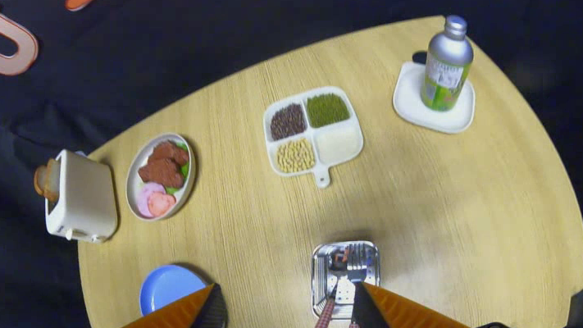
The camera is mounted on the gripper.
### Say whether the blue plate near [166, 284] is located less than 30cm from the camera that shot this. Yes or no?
No.

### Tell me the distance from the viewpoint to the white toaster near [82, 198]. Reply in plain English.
Looks like 47.5cm.

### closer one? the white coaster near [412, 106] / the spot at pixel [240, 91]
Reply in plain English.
The white coaster near [412, 106] is closer.

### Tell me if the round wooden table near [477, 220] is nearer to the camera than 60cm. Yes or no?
Yes.

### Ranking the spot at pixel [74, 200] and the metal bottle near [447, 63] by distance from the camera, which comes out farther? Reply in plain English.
The more distant is the spot at pixel [74, 200].

